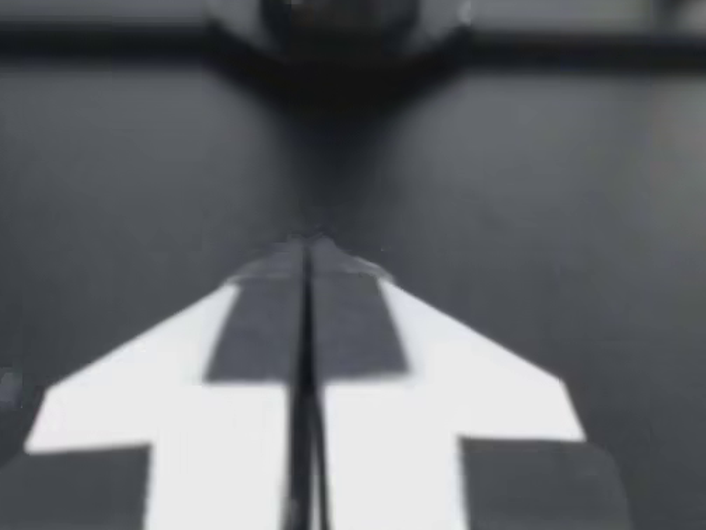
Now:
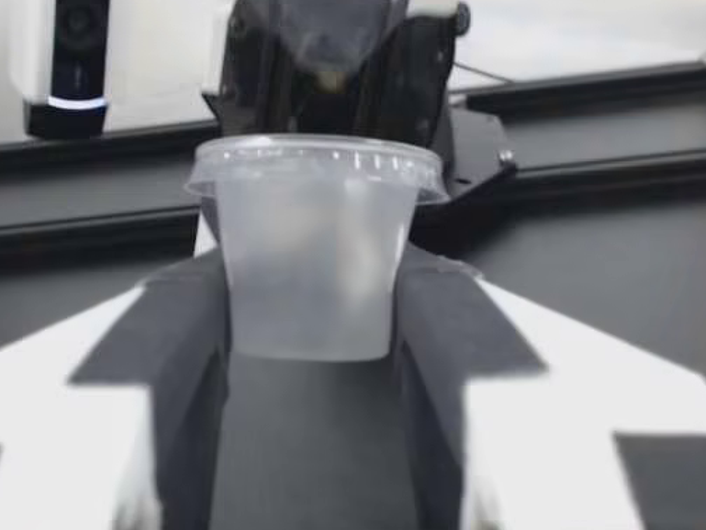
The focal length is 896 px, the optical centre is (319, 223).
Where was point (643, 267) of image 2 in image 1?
[561, 130]
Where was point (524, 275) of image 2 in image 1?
[466, 125]
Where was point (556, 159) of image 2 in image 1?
[506, 18]
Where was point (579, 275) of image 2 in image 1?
[509, 131]
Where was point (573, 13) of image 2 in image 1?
out of view
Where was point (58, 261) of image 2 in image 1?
[59, 58]
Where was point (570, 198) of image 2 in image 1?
[512, 59]
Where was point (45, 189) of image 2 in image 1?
out of view
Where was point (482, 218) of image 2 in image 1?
[436, 67]
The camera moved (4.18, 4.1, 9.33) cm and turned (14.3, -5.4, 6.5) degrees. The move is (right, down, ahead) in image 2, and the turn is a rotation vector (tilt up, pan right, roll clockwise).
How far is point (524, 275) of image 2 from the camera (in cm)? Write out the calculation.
In image 1: (466, 125)
Lens distortion: small
With the camera's turn undone = (466, 125) rotated by (-14.3, 5.4, -6.5) degrees = (555, 328)
Shift in y = 328 − 275 = 53 px
Pixels from centre = 328 − 223 = 105 px
Depth = (focal length × move down − pixels from centre × move ahead) / shift = (896 × 4.1 − 105 × 9.33) / 53 = (3673.6 − 979.65) / 53 = 2693.95 / 53 = 50.8 cm
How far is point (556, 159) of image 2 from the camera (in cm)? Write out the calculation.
In image 1: (506, 18)
Lens distortion: small
With the camera's turn undone = (506, 18) rotated by (-14.3, 5.4, -6.5) degrees = (578, 218)
Shift in y = 218 − 159 = 59 px
Pixels from centre = 218 − 223 = -5 px
Depth = (focal length × move down − pixels from centre × move ahead) / shift = (896 × 4.1 − (-5) × 9.33) / 59 = (3673.6 − (-46.65)) / 59 = 3720.25 / 59 = 63.1 cm
